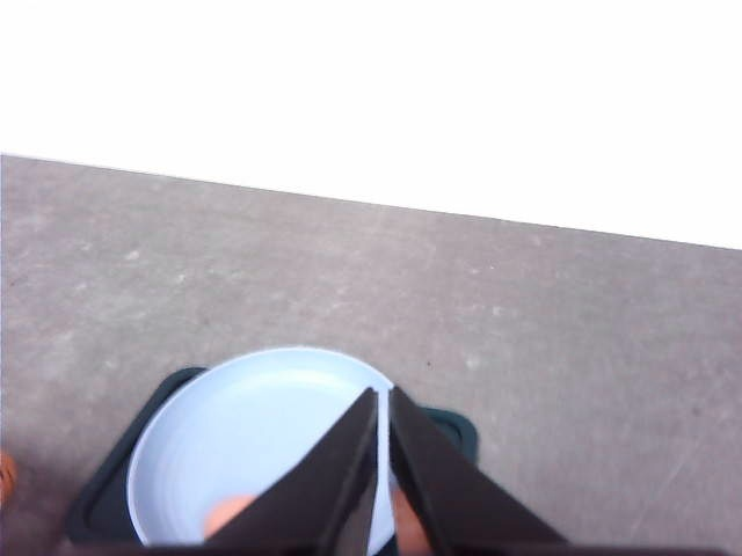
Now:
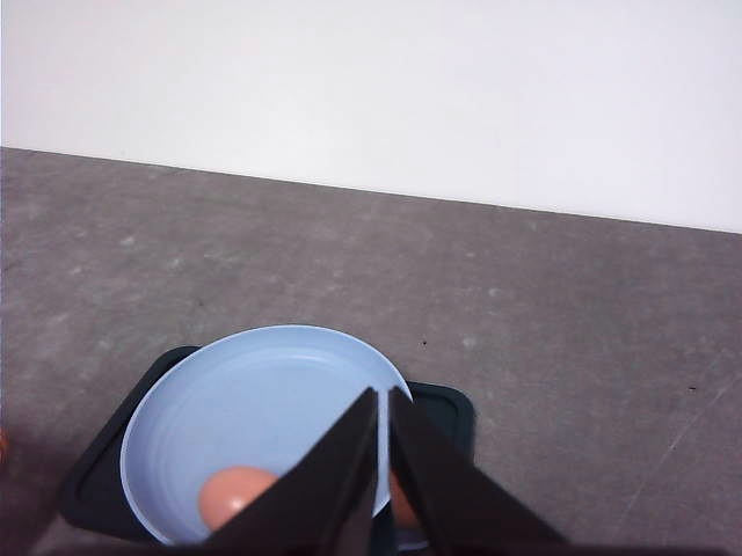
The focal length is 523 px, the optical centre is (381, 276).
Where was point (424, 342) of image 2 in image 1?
[429, 363]
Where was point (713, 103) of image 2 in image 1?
[717, 122]
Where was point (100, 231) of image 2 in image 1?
[105, 244]
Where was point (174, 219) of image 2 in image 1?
[178, 232]
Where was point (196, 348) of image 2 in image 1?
[202, 369]
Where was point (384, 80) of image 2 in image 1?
[388, 95]
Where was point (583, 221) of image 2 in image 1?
[586, 236]
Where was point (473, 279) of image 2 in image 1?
[477, 297]
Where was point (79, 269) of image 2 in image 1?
[84, 284]
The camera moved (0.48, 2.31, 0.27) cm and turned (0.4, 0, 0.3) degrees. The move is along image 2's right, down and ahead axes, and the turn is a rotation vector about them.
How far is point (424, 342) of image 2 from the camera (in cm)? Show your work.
Same point in image 1: (429, 363)
Lens distortion: small
Corrected for the turn = (429, 363) rotated by (-0.4, 0, -0.3) degrees = (430, 367)
Shift in y = 367 - 342 = 25 px
Pixels from centre = 367 - 276 = 91 px
Depth = (focal length * move down - pixels from centre * move ahead) / shift = (523 * 2.31 - 91 * 0.27) / 25 = (1208.13 - 24.57) / 25 = 1183.56 / 25 = 47.3 cm
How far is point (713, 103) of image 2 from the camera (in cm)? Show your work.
Same point in image 1: (717, 122)
Lens distortion: small
Corrected for the turn = (717, 122) rotated by (-0.4, 0, -0.3) degrees = (716, 124)
Shift in y = 124 - 103 = 21 px
Pixels from centre = 124 - 276 = -152 px
Depth = (focal length * move down - pixels from centre * move ahead) / shift = (523 * 2.31 - (-152) * 0.27) / 21 = (1208.13 - (-41.04)) / 21 = 1249.17 / 21 = 59.5 cm
